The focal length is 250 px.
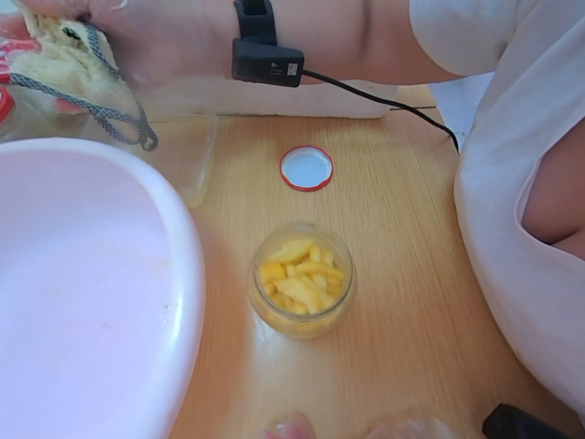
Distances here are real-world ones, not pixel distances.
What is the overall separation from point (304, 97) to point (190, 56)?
170 mm

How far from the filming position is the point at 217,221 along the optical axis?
0.313 metres

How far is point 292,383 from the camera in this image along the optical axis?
0.236m

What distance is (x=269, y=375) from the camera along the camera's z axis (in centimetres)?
24.0

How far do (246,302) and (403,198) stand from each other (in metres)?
0.234

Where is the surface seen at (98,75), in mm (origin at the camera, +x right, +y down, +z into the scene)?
(-164, -122, 210)

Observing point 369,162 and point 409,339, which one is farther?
point 369,162

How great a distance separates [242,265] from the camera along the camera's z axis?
0.292m

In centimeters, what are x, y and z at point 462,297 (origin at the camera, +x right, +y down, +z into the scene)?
(18.3, 8.4, 26.9)

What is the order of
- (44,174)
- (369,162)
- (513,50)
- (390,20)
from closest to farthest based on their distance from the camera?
(513,50), (44,174), (390,20), (369,162)

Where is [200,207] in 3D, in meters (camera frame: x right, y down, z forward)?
(-0.120, -0.016, 0.325)

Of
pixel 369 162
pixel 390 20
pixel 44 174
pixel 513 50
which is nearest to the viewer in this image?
pixel 513 50

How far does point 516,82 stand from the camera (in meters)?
0.204

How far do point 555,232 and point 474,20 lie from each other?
18.7cm

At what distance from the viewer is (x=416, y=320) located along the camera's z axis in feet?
0.852

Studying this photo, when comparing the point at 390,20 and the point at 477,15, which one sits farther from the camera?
the point at 390,20

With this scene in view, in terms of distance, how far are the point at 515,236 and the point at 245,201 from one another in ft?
0.912

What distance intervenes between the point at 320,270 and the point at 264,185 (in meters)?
0.177

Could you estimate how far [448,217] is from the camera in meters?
0.311

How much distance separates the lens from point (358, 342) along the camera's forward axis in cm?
24.9

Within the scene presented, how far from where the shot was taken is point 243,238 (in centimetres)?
30.7

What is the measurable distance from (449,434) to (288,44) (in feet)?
1.236

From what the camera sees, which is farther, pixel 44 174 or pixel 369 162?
pixel 369 162
